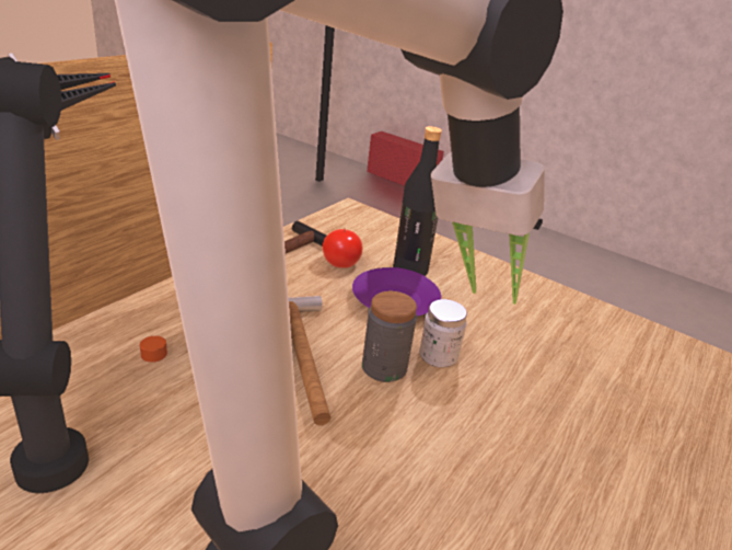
For the bottle at (419, 210) and the jar at (388, 336), which is farther from the camera? the bottle
Give me the depth of pixel (518, 439). roughly 86.0 cm
Give the 3D distance separating the bottle at (419, 210) and the hammer at (306, 357). roughly 37.9 cm
Which is closer to the camera if you compare the hammer at (306, 357) and the plate at (396, 282)? the hammer
So how far away from us is pixel (358, 240) in this picture? roughly 119.9 cm
